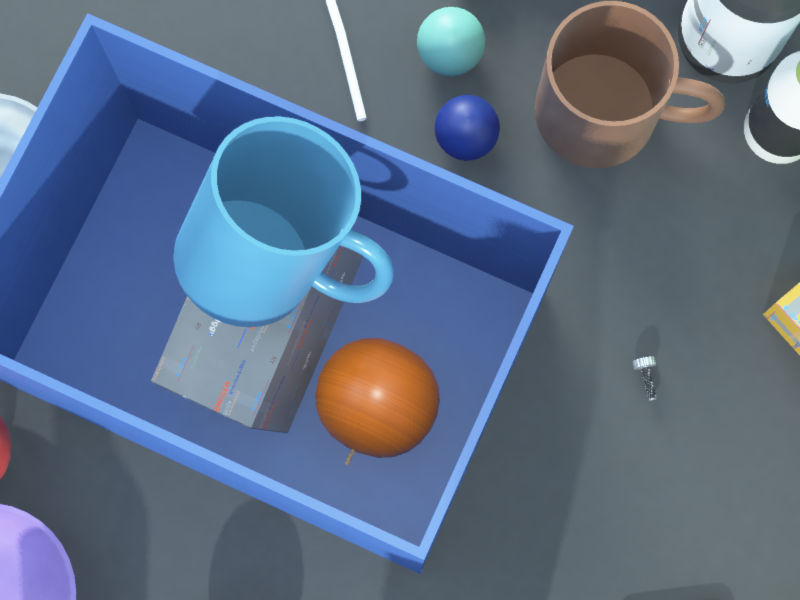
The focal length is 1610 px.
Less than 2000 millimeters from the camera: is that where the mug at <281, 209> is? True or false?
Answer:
True.
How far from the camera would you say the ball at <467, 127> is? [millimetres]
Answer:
1036
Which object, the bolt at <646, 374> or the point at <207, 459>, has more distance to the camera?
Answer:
bolt at <646, 374>
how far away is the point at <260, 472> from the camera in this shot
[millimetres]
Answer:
1028
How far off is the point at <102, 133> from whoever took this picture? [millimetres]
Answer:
1018
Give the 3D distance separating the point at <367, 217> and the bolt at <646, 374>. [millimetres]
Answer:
207
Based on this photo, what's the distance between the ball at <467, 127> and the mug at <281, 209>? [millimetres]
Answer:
151
